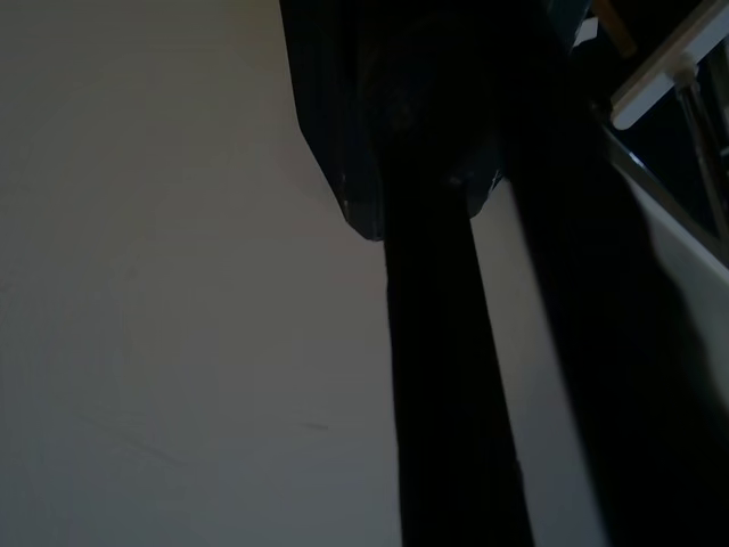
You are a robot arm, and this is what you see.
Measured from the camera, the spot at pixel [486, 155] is 7.1 cm away.
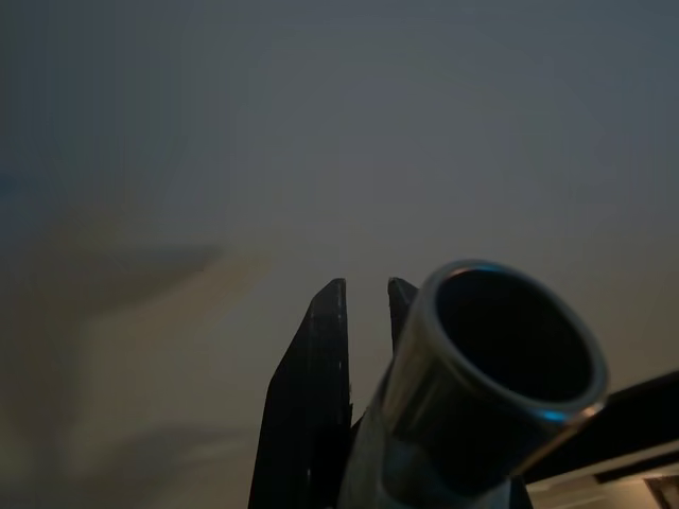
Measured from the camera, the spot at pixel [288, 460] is 6.1 cm away.
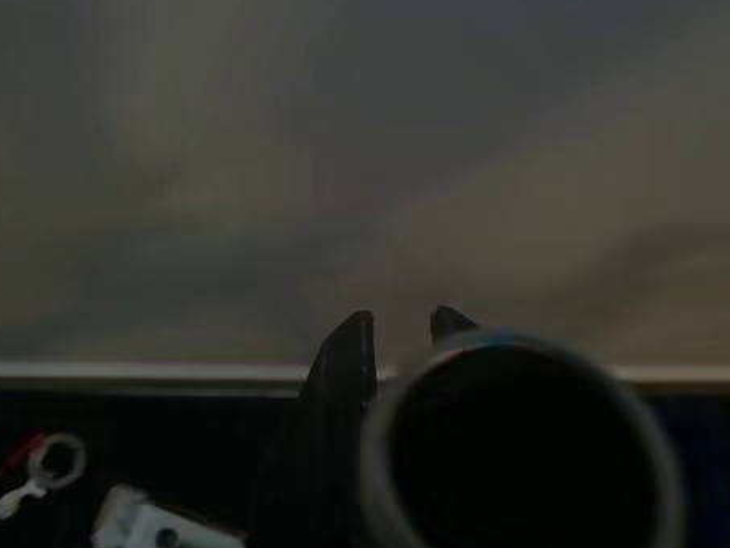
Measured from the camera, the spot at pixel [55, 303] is 41.1 cm away.
